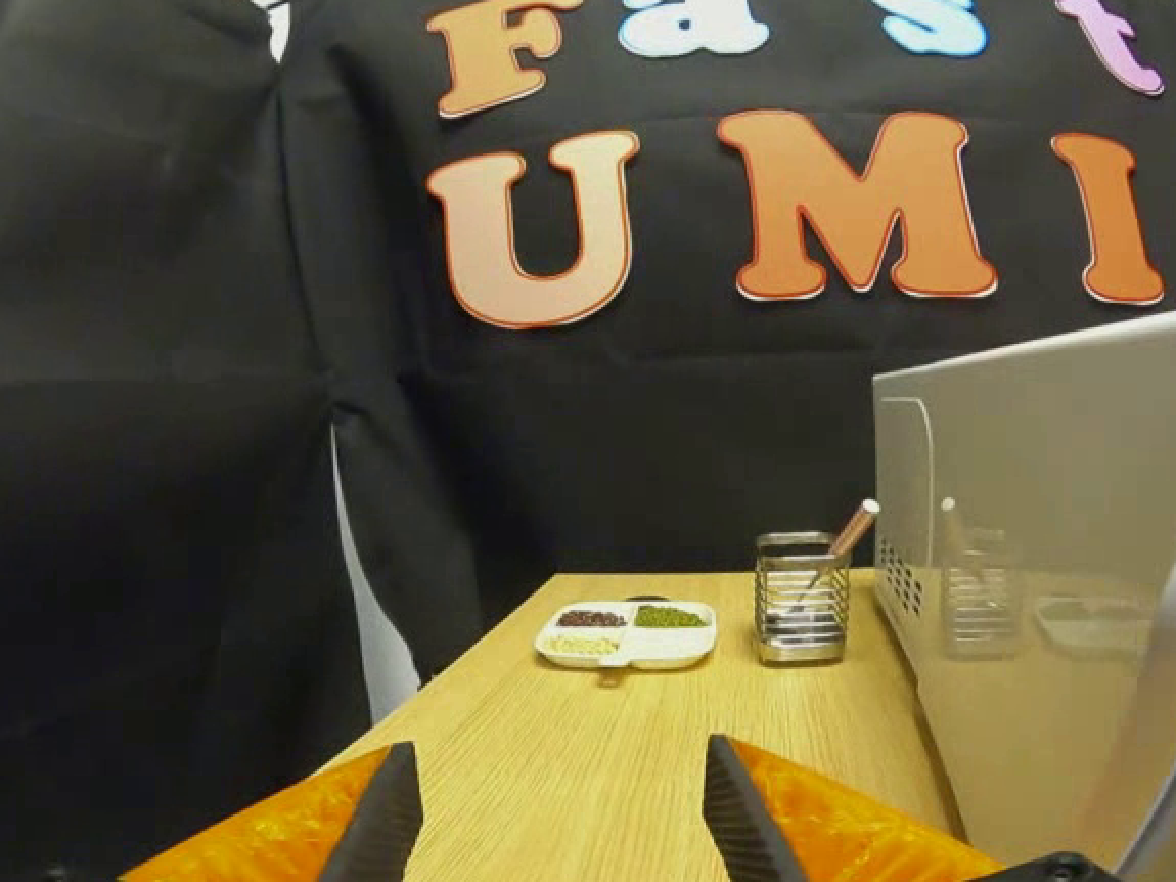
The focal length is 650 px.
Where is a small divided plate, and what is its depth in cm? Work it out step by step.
Pixel: (643, 645)
Edge pixels: (538, 634), (716, 634)
Apparent span = 716 - 538 = 178 px
Actual span ~ 16.3 cm
Depth = focal length * actual span / apparent span = 650 * 16.3 / 178 = 59.5 cm
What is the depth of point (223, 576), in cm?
74.3
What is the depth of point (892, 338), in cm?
75.9
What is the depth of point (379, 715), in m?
1.003
